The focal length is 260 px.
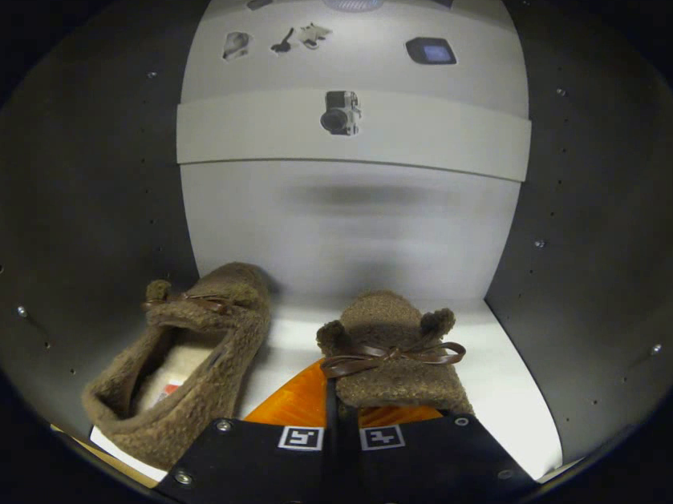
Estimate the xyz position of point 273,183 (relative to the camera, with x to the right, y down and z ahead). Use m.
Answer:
(-0.056, -0.070, 0.220)

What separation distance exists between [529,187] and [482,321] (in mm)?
161

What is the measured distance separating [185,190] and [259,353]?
19.2 cm

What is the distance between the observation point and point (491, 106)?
0.17m

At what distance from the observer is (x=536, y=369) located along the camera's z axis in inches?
5.86

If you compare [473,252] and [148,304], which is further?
[473,252]

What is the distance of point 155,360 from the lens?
0.465 ft

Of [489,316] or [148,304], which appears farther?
[489,316]

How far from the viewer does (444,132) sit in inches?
7.35

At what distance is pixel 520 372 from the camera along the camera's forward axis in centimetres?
16.5

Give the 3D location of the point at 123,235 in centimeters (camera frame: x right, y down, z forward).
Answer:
(-16.7, -1.4, 15.6)

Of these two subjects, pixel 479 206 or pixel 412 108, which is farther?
pixel 479 206

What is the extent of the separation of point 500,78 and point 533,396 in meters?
0.32

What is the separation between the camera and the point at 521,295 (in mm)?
196

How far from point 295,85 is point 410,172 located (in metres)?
0.13

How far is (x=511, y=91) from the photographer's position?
157mm

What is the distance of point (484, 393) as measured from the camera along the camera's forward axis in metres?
0.15
